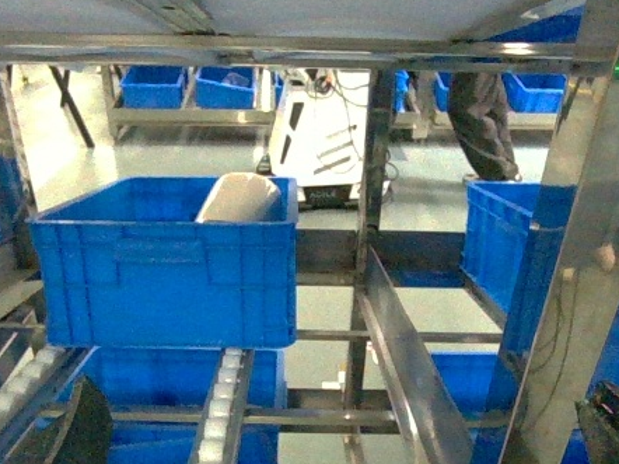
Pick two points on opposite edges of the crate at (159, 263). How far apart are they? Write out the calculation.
True size ≈ 30.2 cm
Edge pixels: (41, 263), (294, 263)
Apparent size = 294 - 41 = 253 px
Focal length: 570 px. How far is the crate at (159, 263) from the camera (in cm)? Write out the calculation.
Depth = focal length * true size / apparent size = 570 * 30.2 / 253 = 68.0 cm
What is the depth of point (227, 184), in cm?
95.9
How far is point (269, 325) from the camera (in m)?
0.704
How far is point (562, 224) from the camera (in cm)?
26.4
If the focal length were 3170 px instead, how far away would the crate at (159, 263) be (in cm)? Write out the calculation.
Depth = focal length * true size / apparent size = 3170 * 30.2 / 253 = 378.4 cm
